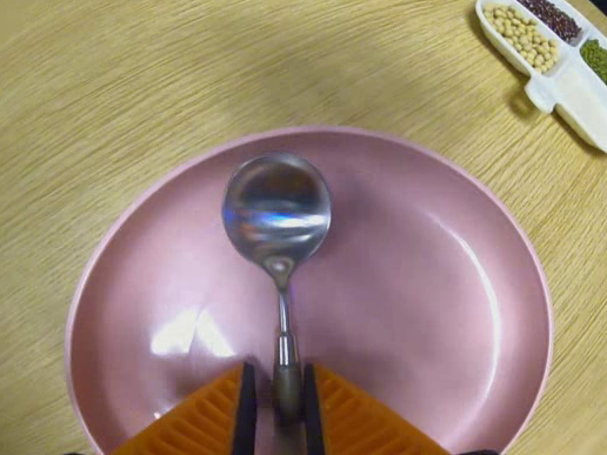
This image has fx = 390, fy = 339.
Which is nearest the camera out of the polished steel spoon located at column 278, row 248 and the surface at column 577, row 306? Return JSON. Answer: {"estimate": "polished steel spoon located at column 278, row 248"}
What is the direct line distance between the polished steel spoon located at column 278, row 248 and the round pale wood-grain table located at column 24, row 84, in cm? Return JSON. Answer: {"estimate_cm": 19.8}
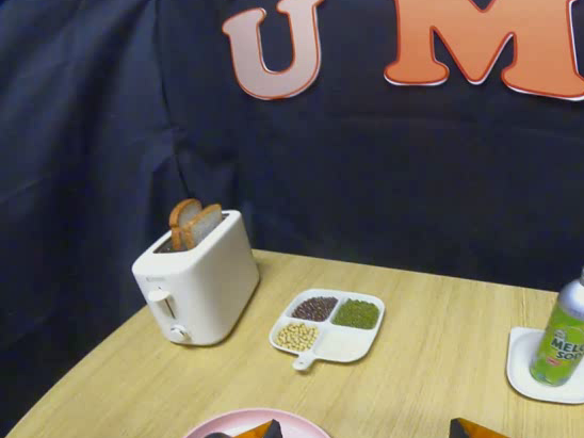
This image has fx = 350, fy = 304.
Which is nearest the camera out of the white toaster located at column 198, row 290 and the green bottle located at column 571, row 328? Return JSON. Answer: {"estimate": "green bottle"}
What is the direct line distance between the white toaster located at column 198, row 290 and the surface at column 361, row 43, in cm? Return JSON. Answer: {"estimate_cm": 56.9}
